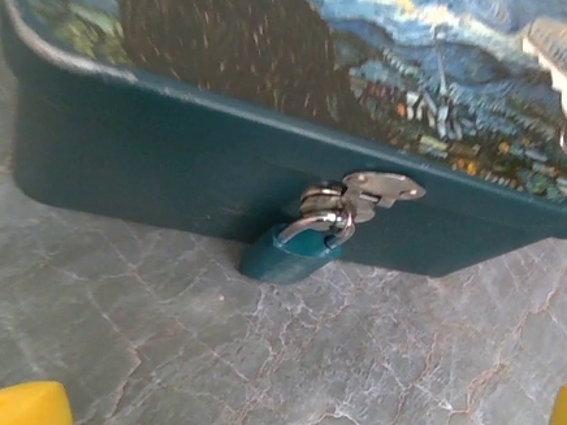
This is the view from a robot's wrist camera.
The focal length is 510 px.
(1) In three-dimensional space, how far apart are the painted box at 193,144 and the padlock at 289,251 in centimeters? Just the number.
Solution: 5.3
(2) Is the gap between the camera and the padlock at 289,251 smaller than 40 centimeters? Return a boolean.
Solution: True
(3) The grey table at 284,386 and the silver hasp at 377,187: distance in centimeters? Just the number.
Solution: 7.6
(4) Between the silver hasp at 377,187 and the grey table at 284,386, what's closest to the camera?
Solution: silver hasp
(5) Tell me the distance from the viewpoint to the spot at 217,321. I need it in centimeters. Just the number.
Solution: 16.1
